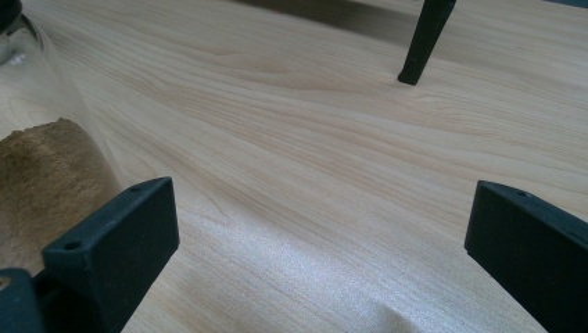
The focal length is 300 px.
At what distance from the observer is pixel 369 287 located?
4.56 inches

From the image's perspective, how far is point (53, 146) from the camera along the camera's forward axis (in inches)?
3.58

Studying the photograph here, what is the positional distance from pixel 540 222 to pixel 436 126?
12.7 cm

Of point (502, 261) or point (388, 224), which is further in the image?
point (388, 224)

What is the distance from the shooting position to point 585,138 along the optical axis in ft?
0.592

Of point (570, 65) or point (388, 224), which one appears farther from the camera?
point (570, 65)

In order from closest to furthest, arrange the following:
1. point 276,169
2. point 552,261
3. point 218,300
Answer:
point 552,261
point 218,300
point 276,169

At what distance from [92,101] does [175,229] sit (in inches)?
5.98

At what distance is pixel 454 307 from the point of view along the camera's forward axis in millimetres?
112

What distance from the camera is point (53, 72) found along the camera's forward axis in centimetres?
8.7

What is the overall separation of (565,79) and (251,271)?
0.881 feet

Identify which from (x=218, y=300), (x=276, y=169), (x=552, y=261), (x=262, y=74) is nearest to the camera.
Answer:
(x=552, y=261)

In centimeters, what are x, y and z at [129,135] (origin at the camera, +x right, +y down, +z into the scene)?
(-9.2, -1.7, 17.0)

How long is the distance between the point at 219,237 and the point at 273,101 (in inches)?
3.93

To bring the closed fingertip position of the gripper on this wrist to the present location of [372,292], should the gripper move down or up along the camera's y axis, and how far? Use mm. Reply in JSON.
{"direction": "down", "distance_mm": 42}

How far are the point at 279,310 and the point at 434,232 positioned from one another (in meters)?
0.076

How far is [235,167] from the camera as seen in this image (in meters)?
0.156

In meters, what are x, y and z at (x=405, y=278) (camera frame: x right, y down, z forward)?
(0.044, 0.044, 0.119)

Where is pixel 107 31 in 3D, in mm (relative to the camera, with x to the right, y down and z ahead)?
(-160, -116, 258)

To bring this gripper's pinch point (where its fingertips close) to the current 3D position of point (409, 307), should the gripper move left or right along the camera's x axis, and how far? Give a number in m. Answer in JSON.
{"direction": "right", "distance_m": 0.034}

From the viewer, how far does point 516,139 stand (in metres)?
0.178

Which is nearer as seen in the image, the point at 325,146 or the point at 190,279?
the point at 190,279

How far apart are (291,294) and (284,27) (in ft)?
0.785

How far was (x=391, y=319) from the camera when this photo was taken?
108mm

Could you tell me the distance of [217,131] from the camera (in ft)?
0.572

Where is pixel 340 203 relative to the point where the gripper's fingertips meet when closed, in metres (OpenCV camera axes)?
(0.013, 0.011, 0.030)

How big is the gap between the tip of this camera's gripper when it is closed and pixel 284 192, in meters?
0.036
